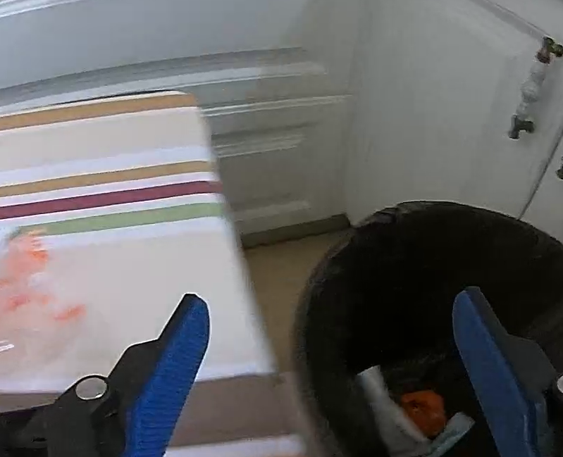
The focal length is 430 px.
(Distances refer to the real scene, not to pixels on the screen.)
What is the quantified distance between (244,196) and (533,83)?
59.9 centimetres

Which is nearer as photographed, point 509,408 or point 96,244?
point 509,408

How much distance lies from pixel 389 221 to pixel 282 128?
1.547ft

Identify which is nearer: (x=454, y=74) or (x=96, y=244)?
(x=96, y=244)

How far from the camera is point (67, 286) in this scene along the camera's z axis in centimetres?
19.7

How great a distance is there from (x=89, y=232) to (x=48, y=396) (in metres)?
0.10

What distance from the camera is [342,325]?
1.154 ft

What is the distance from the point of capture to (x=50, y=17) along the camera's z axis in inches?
19.52

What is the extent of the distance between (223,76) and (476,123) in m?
0.40

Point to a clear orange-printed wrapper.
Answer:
(36, 303)

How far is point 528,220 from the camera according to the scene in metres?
0.44

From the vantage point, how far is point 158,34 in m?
0.57

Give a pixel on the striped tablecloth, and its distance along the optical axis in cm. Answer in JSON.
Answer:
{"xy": [43, 170], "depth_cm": 26.0}

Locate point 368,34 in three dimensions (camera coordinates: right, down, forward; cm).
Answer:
(14.3, -32.8, 66.7)

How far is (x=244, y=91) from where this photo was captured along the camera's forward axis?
0.69 meters

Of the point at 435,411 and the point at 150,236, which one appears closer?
the point at 150,236

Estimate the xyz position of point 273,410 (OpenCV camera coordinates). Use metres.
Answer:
(-0.005, 0.072, 0.160)

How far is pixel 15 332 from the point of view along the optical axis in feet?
0.57

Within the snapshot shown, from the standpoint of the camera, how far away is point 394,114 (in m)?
0.68
